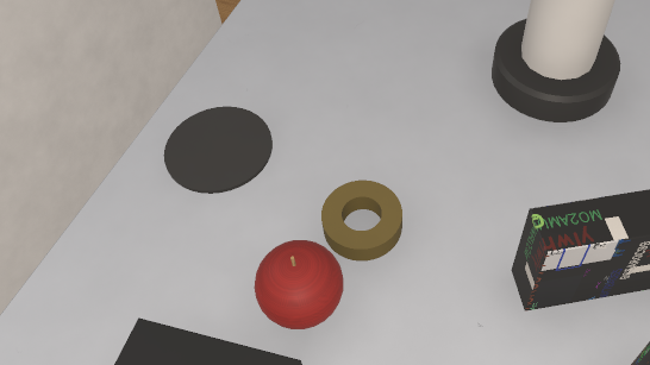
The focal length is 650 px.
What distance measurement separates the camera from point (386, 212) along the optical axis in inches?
20.44

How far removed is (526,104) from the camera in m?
0.571

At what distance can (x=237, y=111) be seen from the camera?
2.018 ft

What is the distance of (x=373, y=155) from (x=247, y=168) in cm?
11.1

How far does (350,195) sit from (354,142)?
7.3 cm

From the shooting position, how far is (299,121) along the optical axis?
0.606 metres

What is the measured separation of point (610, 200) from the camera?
0.424m

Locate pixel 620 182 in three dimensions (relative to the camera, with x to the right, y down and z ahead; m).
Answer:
(0.252, 0.000, 0.536)

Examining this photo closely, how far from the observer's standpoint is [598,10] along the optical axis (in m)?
0.498

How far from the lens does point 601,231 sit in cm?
41.1

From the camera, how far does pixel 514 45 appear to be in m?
0.591

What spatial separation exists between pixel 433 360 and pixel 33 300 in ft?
1.009

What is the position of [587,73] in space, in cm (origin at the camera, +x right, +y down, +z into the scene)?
(23.6, -9.8, 56.4)

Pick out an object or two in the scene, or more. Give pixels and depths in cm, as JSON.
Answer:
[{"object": "coaster", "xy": [218, 150], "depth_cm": 59.0}]
